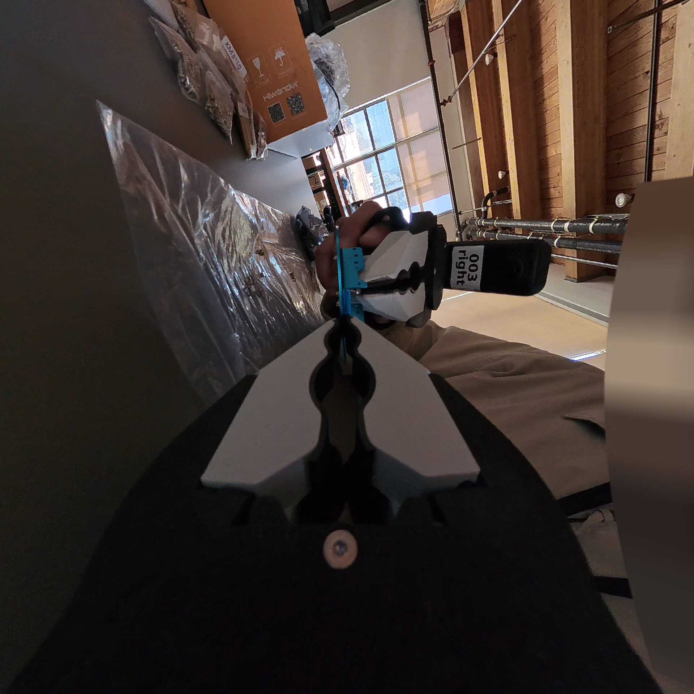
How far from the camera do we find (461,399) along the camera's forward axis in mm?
86

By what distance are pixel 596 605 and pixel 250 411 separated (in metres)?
0.079

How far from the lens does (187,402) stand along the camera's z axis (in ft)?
0.405

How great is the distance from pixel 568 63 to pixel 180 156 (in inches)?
171.25

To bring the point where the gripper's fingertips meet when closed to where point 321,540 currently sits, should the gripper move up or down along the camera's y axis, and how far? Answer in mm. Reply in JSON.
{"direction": "down", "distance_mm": 48}

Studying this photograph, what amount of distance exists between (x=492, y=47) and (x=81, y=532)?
245.53 inches

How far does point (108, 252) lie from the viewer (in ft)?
0.347

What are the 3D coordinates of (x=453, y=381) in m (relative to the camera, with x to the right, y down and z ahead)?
(0.132, 0.044, 0.363)

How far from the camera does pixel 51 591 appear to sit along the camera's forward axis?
67 millimetres

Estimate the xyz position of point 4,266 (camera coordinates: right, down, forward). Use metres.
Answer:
(-0.088, -0.021, 0.075)

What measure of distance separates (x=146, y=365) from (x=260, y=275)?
147mm

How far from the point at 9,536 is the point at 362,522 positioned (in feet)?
0.702

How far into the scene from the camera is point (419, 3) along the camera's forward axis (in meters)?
4.703

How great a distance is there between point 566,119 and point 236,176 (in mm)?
4256

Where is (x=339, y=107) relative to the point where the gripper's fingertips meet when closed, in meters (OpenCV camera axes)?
(-0.013, -0.401, 0.352)

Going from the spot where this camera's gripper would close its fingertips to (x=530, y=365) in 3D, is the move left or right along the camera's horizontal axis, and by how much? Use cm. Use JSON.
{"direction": "right", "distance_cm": 22.5}

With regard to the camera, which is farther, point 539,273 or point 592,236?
point 592,236

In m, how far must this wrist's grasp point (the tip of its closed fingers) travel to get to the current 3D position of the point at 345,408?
0.267

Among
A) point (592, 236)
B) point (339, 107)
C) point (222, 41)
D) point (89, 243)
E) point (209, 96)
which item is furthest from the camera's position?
point (592, 236)

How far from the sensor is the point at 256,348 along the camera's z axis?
0.641 feet

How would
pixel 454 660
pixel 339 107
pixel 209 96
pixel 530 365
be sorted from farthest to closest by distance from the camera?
1. pixel 339 107
2. pixel 530 365
3. pixel 209 96
4. pixel 454 660

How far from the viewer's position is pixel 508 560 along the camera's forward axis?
0.160ft

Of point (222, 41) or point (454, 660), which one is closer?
point (454, 660)

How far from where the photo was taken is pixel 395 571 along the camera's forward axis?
0.154 ft

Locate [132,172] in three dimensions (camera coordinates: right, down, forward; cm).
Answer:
(-8.0, -6.5, 10.8)

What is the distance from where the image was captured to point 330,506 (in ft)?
0.692

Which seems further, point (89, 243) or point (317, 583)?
point (89, 243)
